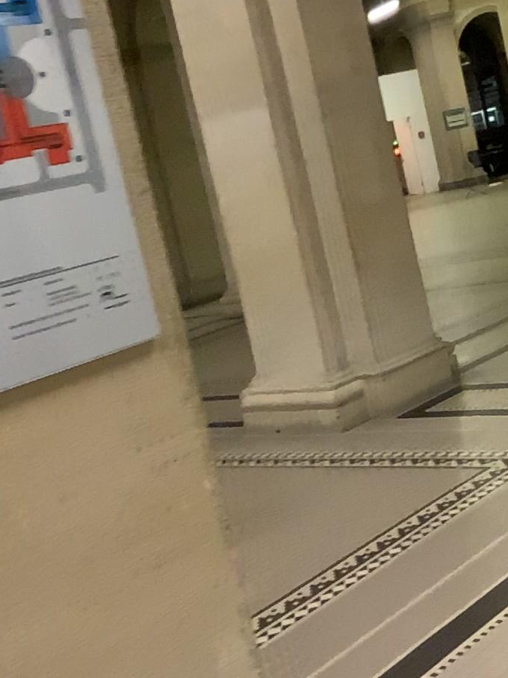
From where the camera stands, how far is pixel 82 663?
1.66 m

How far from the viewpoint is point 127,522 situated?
67.8 inches

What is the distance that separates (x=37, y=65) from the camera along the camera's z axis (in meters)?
1.65

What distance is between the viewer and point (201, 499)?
1822mm

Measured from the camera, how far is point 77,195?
1682 millimetres

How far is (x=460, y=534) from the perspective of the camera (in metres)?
4.21

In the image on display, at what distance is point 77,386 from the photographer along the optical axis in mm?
1673
